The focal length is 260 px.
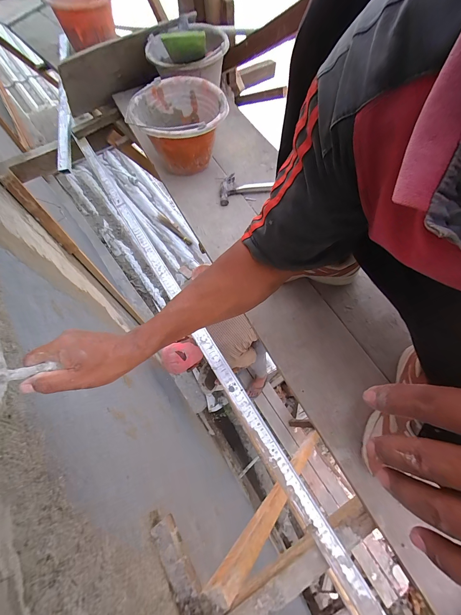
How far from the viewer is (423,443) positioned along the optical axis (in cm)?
14.6

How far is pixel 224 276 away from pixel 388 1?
10.74 inches

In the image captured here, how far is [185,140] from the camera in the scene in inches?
26.89

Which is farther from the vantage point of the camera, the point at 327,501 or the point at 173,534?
the point at 327,501

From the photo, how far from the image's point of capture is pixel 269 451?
517 mm

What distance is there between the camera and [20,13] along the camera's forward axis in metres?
1.51

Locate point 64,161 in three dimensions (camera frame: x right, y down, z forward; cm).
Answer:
(-58.8, -51.4, 92.4)

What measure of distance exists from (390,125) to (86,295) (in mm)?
1254

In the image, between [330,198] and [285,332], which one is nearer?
[330,198]

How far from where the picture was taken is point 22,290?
0.62m

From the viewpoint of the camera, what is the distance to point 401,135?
175mm

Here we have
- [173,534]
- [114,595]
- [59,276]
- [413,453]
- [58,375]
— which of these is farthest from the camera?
[59,276]

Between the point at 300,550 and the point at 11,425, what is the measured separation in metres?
0.53

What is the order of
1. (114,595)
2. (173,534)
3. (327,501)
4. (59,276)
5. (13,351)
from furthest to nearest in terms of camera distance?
(327,501) > (59,276) > (173,534) > (13,351) > (114,595)

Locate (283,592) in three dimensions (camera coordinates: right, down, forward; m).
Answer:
(0.090, 0.483, 0.444)

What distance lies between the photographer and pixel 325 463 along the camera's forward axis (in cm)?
219.4

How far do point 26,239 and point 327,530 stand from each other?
1.11 m

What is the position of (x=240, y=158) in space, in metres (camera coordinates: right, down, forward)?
(0.033, -0.488, 0.856)

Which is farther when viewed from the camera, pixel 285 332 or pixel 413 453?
pixel 285 332

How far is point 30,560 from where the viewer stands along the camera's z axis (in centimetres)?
28.4

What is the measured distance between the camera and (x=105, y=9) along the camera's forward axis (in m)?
1.24

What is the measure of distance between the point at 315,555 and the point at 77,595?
1.234ft

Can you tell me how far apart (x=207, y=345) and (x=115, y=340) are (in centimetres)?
28.8
